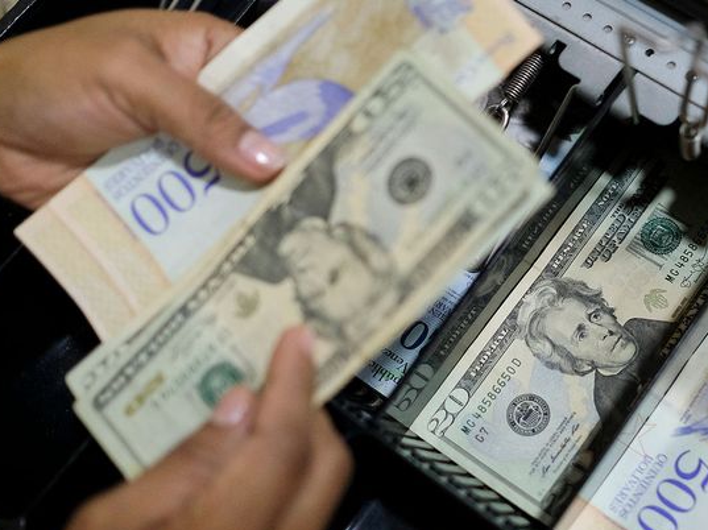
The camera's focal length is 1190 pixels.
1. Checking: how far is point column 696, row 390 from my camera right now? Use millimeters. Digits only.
450
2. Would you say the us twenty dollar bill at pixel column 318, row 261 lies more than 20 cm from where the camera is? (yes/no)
yes
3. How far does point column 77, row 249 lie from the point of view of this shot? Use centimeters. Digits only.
40.8
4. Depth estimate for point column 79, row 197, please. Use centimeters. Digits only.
41.3
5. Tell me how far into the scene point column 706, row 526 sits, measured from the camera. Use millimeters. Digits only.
431
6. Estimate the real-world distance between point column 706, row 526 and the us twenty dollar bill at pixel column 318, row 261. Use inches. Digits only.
6.8
